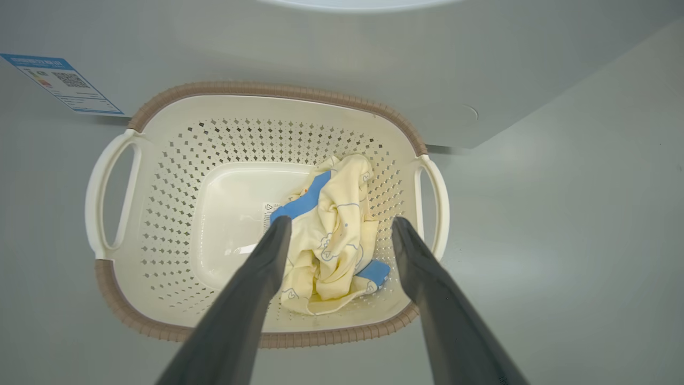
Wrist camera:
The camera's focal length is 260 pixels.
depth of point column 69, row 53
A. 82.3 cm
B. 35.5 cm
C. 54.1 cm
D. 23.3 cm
D. 23.3 cm
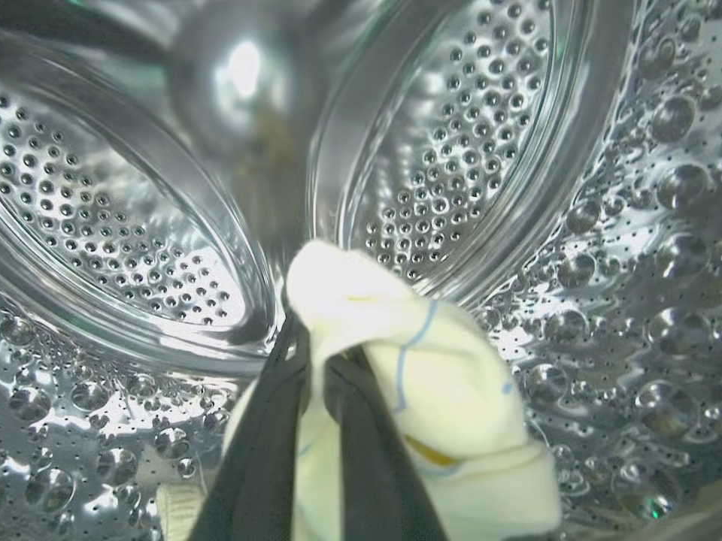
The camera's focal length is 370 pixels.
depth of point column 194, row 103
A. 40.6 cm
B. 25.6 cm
B. 25.6 cm
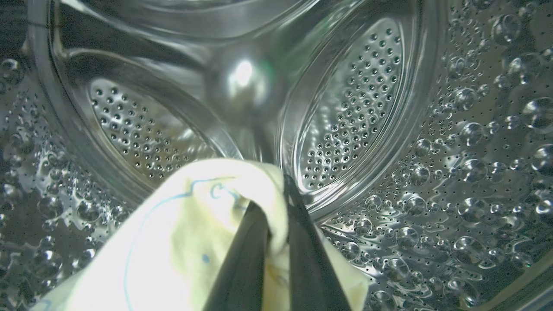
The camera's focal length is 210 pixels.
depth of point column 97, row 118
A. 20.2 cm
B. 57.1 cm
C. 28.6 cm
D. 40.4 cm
C. 28.6 cm
